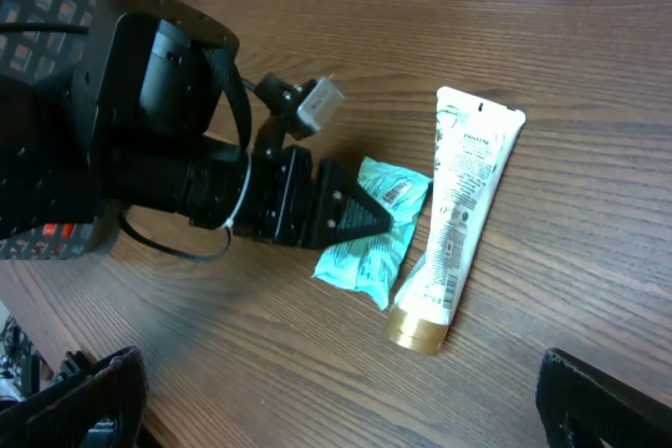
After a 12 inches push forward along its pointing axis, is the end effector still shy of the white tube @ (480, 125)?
no
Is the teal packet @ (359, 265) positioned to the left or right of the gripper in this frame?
right
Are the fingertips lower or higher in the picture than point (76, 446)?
higher
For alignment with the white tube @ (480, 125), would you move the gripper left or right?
right
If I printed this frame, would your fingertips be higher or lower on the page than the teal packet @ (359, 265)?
lower
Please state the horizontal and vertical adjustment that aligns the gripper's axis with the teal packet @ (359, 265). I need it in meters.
0.015 to the right / 0.109 down
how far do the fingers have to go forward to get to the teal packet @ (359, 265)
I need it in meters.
0.233
